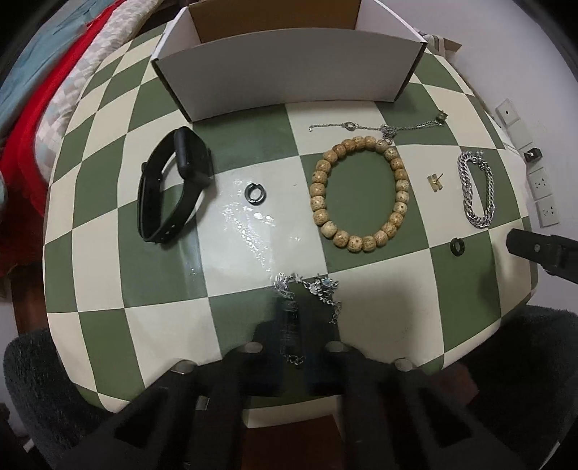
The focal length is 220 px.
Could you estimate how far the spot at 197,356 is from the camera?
Its depth is about 12.6 cm.

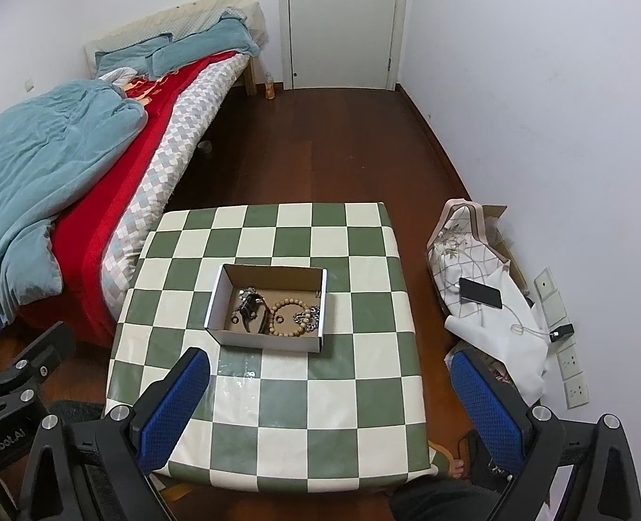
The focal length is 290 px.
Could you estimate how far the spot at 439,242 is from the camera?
Its depth is about 89.5 cm.

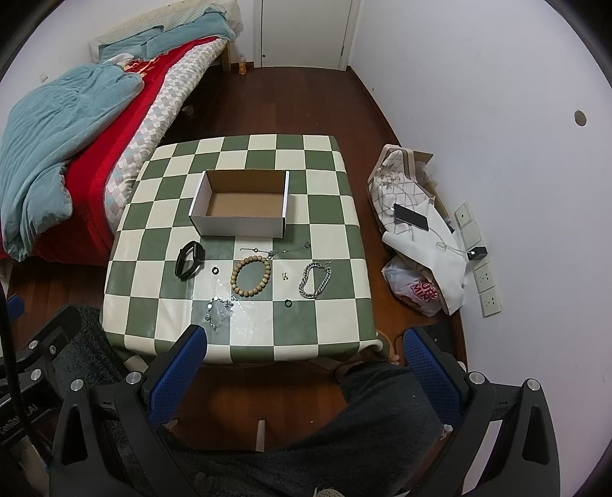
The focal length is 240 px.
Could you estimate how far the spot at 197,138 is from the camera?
Its depth is about 122.9 cm.

